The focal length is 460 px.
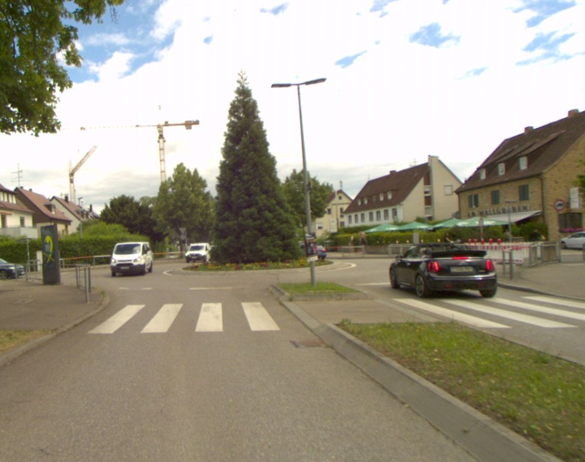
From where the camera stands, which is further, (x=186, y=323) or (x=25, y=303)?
(x=25, y=303)

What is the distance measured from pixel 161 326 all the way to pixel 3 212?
39.8m

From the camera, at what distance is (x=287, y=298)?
12.3m

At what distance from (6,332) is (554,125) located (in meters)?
55.5

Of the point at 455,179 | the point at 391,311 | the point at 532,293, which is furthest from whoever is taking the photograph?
the point at 455,179

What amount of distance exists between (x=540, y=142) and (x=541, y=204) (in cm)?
890

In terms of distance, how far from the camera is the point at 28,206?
156ft

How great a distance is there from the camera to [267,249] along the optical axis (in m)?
27.0

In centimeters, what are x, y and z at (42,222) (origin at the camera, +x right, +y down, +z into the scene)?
(-3237, -123, 5304)

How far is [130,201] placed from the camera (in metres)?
52.5

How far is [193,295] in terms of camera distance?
46.2ft

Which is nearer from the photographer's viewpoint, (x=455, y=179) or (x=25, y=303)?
(x=25, y=303)

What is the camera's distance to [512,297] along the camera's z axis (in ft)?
44.6

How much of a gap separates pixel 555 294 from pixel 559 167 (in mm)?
36071

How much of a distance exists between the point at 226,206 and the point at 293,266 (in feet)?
18.8

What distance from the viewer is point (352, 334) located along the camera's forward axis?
763cm

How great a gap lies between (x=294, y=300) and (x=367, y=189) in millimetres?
74517

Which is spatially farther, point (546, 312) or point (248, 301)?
point (248, 301)

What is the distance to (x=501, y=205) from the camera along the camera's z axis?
52.5 m

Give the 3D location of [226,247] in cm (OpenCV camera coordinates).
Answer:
(-422, 97, 2723)

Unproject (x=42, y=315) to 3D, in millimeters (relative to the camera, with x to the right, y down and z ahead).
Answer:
(-6121, 2071, 9951)

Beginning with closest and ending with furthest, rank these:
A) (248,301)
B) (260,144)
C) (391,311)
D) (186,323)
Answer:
(186,323), (391,311), (248,301), (260,144)

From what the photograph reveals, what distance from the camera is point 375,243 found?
152 feet
